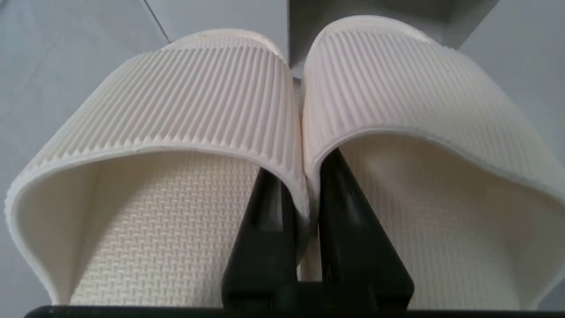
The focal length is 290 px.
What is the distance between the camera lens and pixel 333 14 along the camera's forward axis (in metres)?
0.604

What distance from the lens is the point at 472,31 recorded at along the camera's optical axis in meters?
0.371

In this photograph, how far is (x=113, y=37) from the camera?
800mm

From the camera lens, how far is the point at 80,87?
2.489 ft

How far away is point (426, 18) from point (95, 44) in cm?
83.9

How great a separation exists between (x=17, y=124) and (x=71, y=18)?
33.5 centimetres

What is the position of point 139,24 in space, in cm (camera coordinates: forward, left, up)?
(80.5, 38.8, 37.9)

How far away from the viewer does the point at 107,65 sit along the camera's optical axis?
0.774 meters

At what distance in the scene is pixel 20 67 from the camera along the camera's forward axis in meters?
0.784

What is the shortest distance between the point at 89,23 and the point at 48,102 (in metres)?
0.256

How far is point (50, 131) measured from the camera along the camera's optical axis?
0.722m

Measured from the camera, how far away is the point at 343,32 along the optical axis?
0.142m

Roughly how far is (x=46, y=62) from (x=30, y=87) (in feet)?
0.270

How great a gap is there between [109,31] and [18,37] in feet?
0.836

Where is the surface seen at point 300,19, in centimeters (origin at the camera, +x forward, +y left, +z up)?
(60.3, -4.7, 29.3)

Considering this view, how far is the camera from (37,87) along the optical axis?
0.763 meters

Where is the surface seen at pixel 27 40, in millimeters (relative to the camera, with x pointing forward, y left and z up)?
(808, 703, 335)
